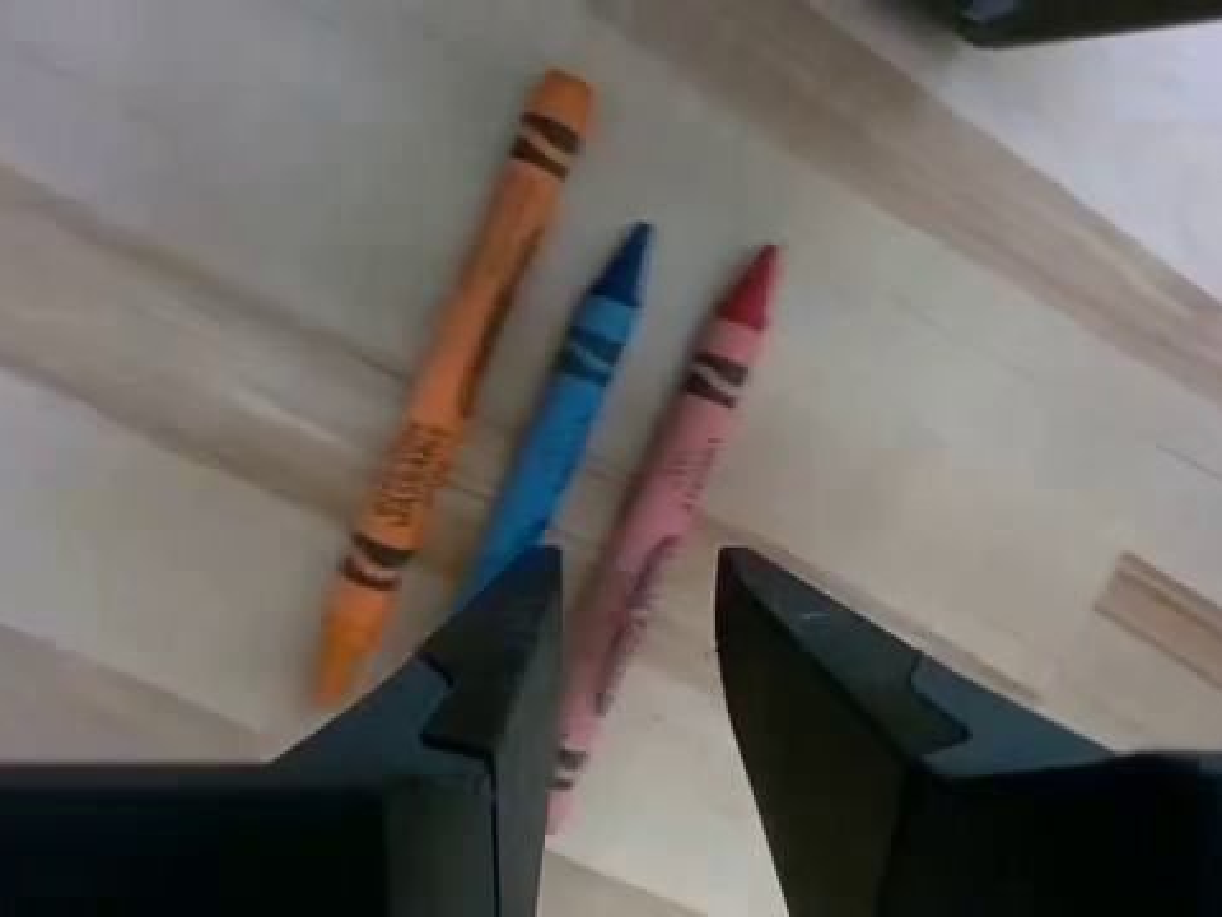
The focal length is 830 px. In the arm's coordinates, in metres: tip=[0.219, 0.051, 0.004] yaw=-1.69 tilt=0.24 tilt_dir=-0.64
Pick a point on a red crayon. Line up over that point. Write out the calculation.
Red crayon: at (612, 620)
Where the gripper would land: (638, 558)
Error right in the picture ≈ -0.004 m
Error up in the picture ≈ -0.010 m
Picture right, in the arm's axes = (cos(yaw), sin(yaw)) = (cos(-1.69), sin(-1.69)) = (-0.119, -0.993)
Picture up, in the arm's axes = (-sin(yaw), cos(yaw)) = (0.993, -0.119)
Move = error right · picture right + error up · picture up = -0.004 · (-0.119, -0.993) + (-0.010) · (0.993, -0.119) = (-0.009, 0.005) m
Goal = tip + move = (0.219, 0.051) + (-0.009, 0.005) = (0.210, 0.056) m
Length of the move = √((-0.009)² + 0.005²) = 0.010 m
Lined up before moving (within 0.02 m)? 0.010 < 0.02, so yes
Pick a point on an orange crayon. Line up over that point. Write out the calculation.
Orange crayon: at (520, 212)
Where the gripper would land: (638, 558)
Error right in the picture ≈ -0.017 m
Error up in the picture ≈ 0.050 m
Picture right, in the arm's axes = (cos(yaw), sin(yaw)) = (cos(-1.69), sin(-1.69)) = (-0.119, -0.993)
Picture up, in the arm's axes = (-sin(yaw), cos(yaw)) = (0.993, -0.119)
Move = error right · picture right + error up · picture up = -0.017 · (-0.119, -0.993) + 0.050 · (0.993, -0.119) = (0.052, 0.011) m
Goal = tip + move = (0.219, 0.051) + (0.052, 0.011) = (0.271, 0.062) m
Length of the move = √(0.052² + 0.011²) = 0.053 m
Lined up before moving (within 0.02 m)? 0.053 ≥ 0.02, so no
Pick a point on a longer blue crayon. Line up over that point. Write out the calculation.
Longer blue crayon: at (548, 454)
Where the gripper would land: (638, 558)
Error right in the picture ≈ -0.013 m
Error up in the picture ≈ 0.017 m
Picture right, in the arm's axes = (cos(yaw), sin(yaw)) = (cos(-1.69), sin(-1.69)) = (-0.119, -0.993)
Picture up, in the arm's axes = (-sin(yaw), cos(yaw)) = (0.993, -0.119)
Move = error right · picture right + error up · picture up = -0.013 · (-0.119, -0.993) + 0.017 · (0.993, -0.119) = (0.018, 0.011) m
Goal = tip + move = (0.219, 0.051) + (0.018, 0.011) = (0.237, 0.062) m
Length of the move = √(0.018² + 0.011²) = 0.021 m
Lined up before moving (within 0.02 m)? 0.021 ≥ 0.02, so no
